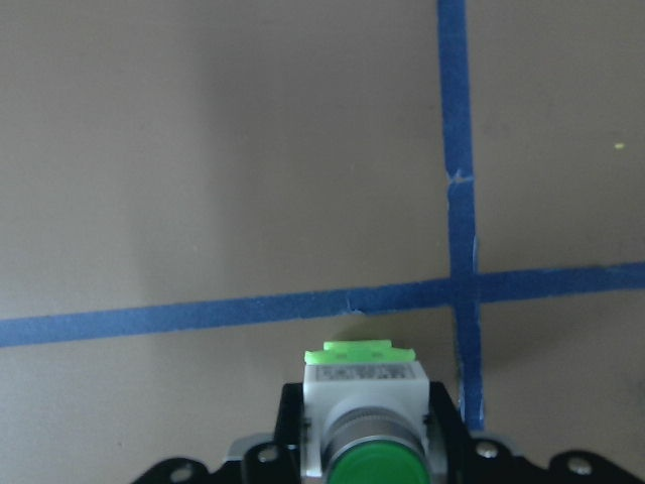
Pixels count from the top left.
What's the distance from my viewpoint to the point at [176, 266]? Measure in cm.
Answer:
16.5
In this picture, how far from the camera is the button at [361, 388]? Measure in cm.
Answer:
13.0
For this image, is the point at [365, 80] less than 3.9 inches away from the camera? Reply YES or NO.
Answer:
NO.
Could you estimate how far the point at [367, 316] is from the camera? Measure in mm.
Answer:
169
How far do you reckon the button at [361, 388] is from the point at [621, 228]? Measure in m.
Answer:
0.113
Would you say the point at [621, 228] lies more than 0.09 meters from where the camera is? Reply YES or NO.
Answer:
YES.
